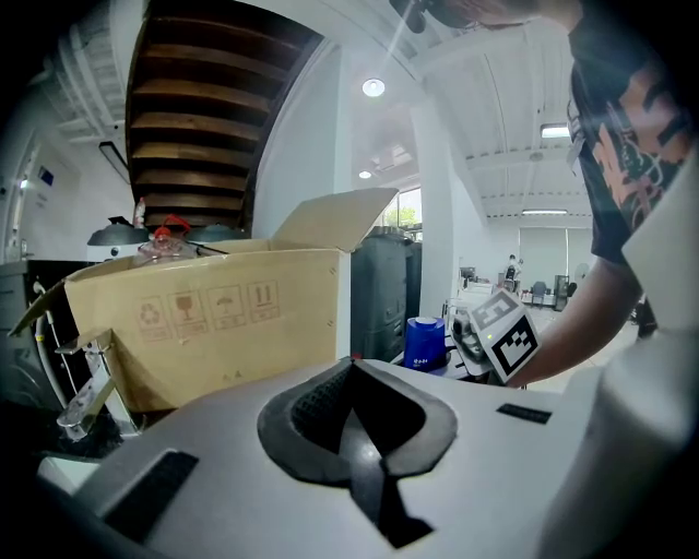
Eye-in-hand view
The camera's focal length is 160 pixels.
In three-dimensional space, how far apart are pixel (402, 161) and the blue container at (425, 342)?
Straight line: 671.6 cm.
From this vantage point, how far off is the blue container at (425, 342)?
It's 18.9 cm away.
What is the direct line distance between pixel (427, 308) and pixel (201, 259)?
Somewhere around 135.2 cm.
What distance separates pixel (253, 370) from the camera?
26.0 cm from the camera.
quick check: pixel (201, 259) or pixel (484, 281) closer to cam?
Pixel (201, 259), it seems.
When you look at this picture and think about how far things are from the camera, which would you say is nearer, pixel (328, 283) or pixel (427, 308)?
pixel (328, 283)
